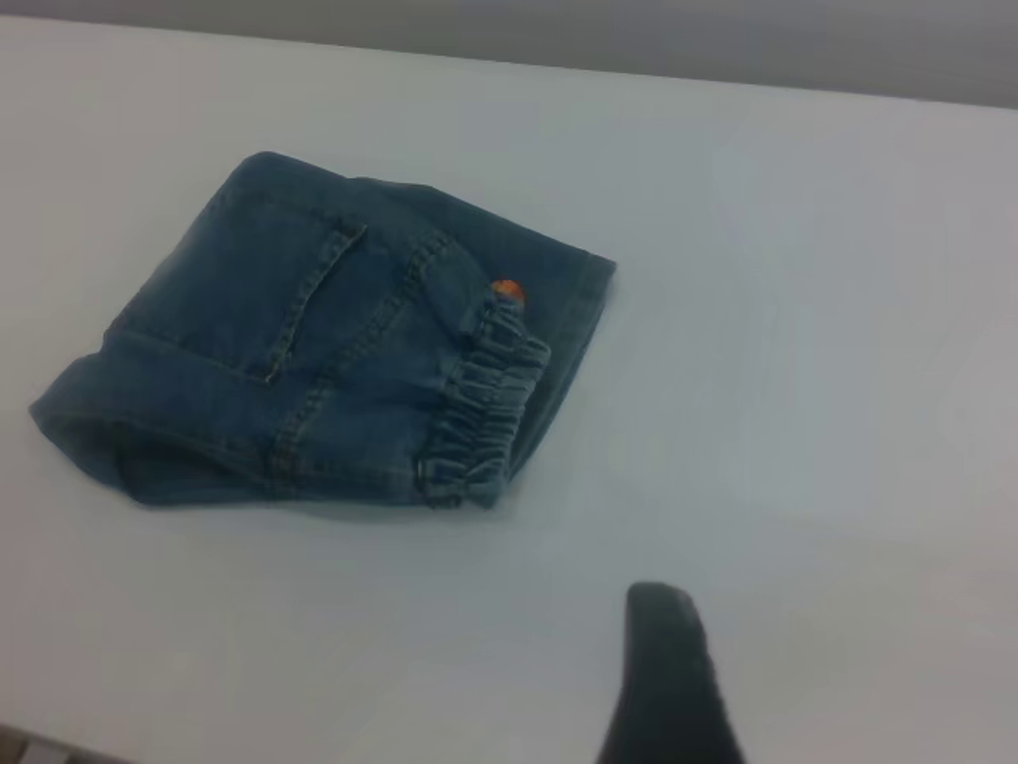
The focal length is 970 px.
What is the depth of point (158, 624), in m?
0.47
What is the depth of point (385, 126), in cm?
71.5
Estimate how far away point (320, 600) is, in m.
0.47
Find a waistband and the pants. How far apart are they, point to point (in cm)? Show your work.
Waistband: pixel (479, 417), depth: about 51.4 cm
Pants: pixel (303, 343), depth: about 55.5 cm
Difference across the image: about 11.0 cm
Depth difference = 55.5 - 51.4 = 4.1 cm
Straight-line distance = sqrt(difference across the image^2 + depth difference^2) = sqrt(11.0^2 + 4.1^2) = 11.7 cm
